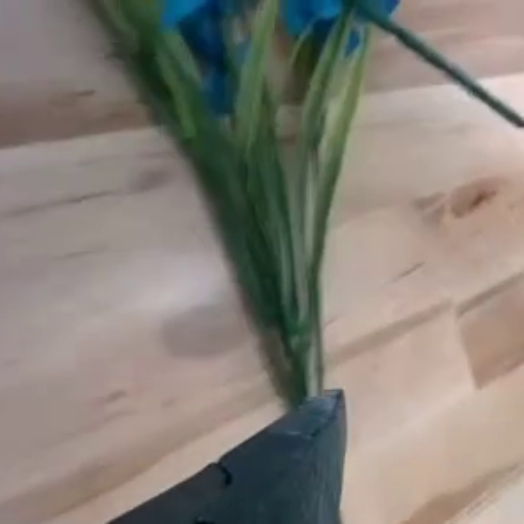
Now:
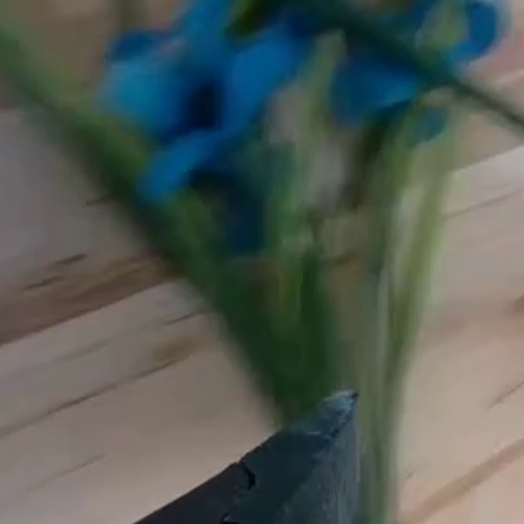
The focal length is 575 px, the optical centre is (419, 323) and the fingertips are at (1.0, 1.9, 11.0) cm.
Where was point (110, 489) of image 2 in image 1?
[98, 278]
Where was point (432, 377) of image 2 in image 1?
[348, 242]
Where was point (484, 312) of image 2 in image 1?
[389, 202]
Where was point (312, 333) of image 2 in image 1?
[262, 182]
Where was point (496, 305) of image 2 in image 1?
[398, 199]
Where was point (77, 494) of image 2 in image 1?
[71, 276]
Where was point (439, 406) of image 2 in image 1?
[355, 268]
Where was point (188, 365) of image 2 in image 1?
[166, 192]
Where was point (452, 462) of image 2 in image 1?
[364, 319]
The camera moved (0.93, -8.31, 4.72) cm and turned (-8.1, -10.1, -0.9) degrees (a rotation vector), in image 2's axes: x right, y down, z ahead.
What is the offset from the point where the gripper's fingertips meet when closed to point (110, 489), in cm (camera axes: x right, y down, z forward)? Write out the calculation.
Match in image 1: (98, 278)
Lens distortion: small
Without the rotation = (98, 278) rotated by (8.1, 10.1, 0.9) degrees = (217, 197)
Shift in y = 197 - 489 = -292 px
Pixels from centre = 197 - 323 = -126 px
Depth = (focal length × move down - pixels from centre × move ahead) / shift = (575 × (-8.31) - (-126) × 4.72) / (-292) = (-4778.25 - (-594.72)) / (-292) = -4183.53 / (-292) = 14.3 cm
Right of the camera = (x - centre x) × depth / focal length = (110 - 419) × 14.3 / 575 = -7.7 cm
Down from the camera = (y - centre y) × depth / focal length = (489 - 323) × 14.3 / 575 = 4.1 cm
Offset = (right, down, depth) - fingertips = (-7.7, 4.1, 14.3) - (1.0, 1.9, 11.0) = (-8.7, 2.2, 3.3) cm
Would the fingertips close on that exact spot? no
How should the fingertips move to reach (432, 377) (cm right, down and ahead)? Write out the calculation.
Match in image 1: (348, 242)
Lens distortion: small
Without the rotation = (348, 242) rotated by (8.1, 10.1, 0.9) degrees = (451, 157)
Shift in y = 157 - 377 = -220 px
Pixels from centre = 157 - 323 = -166 px
Depth = (focal length × move down - pixels from centre × move ahead) / shift = (575 × (-8.31) - (-166) × 4.72) / (-220) = (-4778.25 - (-783.52)) / (-220) = -3994.73 / (-220) = 18.2 cm
Right of the camera = (x - centre x) × depth / focal length = (432 - 419) × 18.2 / 575 = 0.4 cm
Down from the camera = (y - centre y) × depth / focal length = (377 - 323) × 18.2 / 575 = 1.7 cm
Offset = (right, down, depth) - fingertips = (0.4, 1.7, 18.2) - (1.0, 1.9, 11.0) = (-0.6, -0.2, 7.2) cm
Would the fingertips close on that exact spot? no
